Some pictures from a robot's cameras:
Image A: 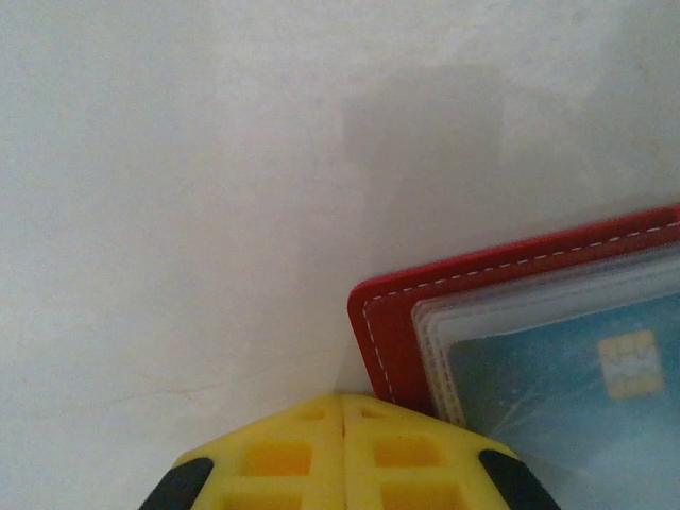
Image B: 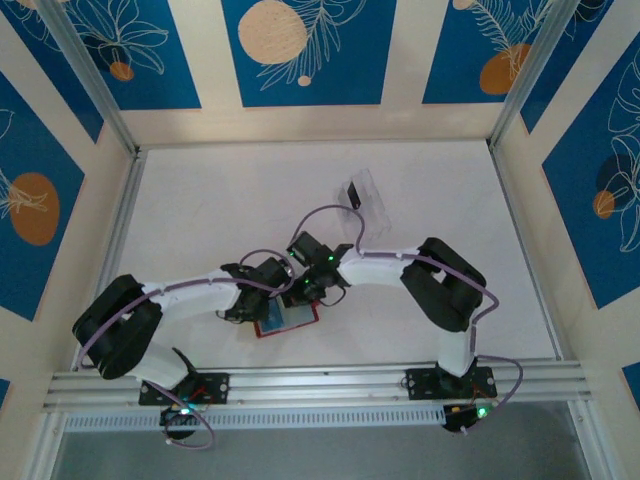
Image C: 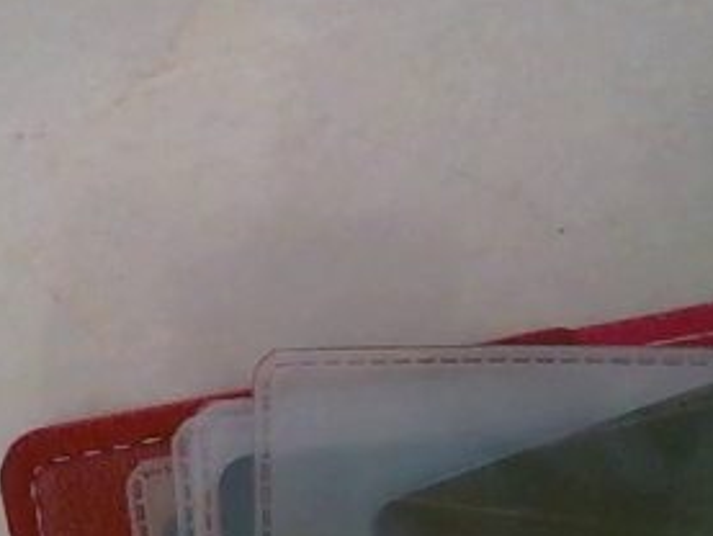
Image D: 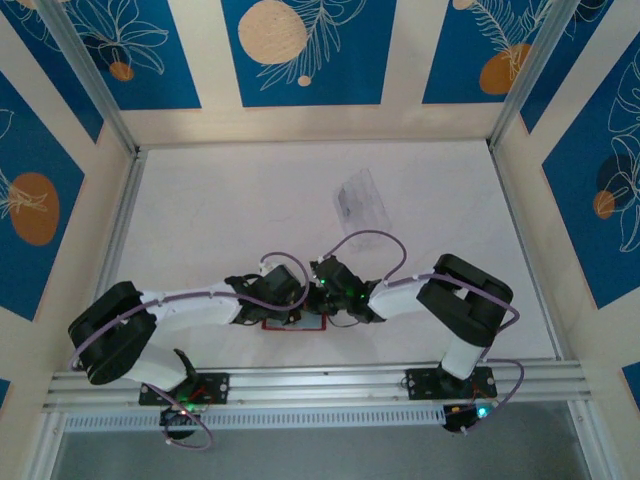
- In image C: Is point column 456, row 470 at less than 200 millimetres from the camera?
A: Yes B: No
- A
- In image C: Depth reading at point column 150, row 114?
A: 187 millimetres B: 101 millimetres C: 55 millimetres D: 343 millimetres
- B
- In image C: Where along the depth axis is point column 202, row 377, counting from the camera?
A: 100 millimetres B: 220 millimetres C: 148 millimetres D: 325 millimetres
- A
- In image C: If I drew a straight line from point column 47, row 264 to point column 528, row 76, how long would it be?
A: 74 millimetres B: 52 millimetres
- B
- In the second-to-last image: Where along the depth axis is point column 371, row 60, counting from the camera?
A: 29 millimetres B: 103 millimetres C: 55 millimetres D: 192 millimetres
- B
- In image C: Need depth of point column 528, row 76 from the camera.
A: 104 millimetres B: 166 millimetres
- A
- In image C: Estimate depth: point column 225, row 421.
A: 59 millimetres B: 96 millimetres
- B
